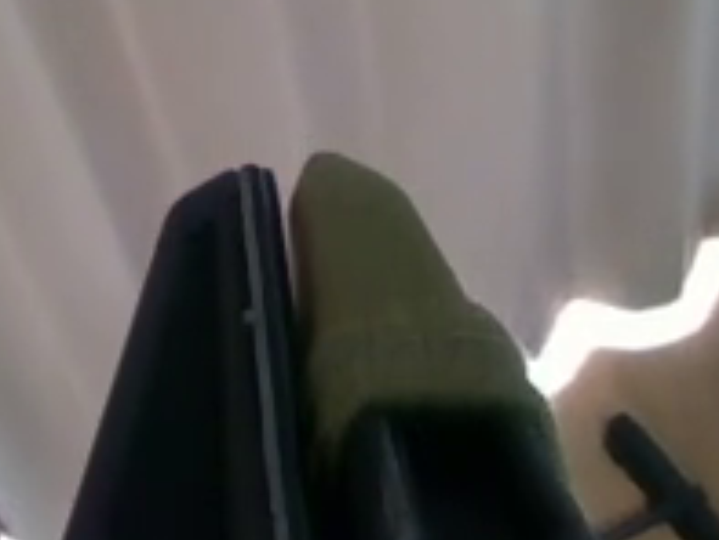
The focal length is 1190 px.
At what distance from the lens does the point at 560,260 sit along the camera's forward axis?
1251 millimetres

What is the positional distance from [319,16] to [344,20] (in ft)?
0.099

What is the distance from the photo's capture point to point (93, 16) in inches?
31.94

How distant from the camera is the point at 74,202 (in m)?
0.885

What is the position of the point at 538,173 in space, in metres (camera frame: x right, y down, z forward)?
(0.162, -0.092, 1.140)

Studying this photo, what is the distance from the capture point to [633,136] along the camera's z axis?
118.3 centimetres

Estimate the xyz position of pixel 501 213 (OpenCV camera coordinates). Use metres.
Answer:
(0.130, -0.055, 1.147)

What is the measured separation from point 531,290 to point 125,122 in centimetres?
52.6

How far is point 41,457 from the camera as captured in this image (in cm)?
107.4

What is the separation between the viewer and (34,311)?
976 mm

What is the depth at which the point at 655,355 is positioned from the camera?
4.474 feet

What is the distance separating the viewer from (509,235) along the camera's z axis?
117.1cm

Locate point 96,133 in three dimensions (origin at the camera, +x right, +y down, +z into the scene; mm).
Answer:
(-196, -102, 857)

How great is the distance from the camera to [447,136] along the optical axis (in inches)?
41.74
